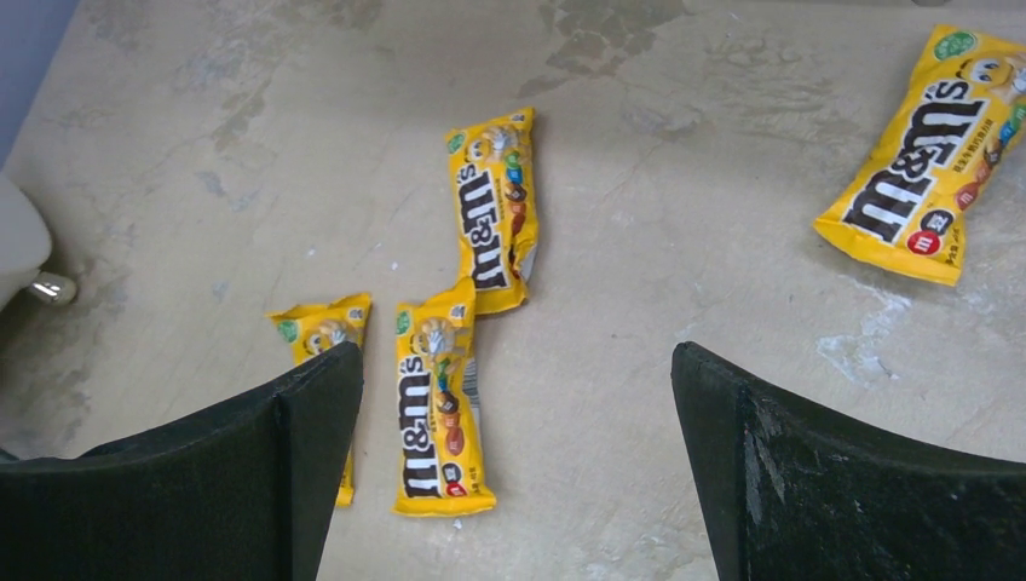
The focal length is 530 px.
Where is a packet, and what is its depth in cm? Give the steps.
Position in the image: (892, 220)
Edge pixels: (879, 265), (982, 34)
Size in the image = √((982 − 879)² + (265 − 34)²) = 253 px
Actual size ≈ 11.8 cm
Depth = focal length × actual size ÷ size in the image = 530 × 11.8 ÷ 253 = 24.7 cm
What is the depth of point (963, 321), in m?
0.244
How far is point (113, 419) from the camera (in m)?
0.400
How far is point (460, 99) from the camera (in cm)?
36.3
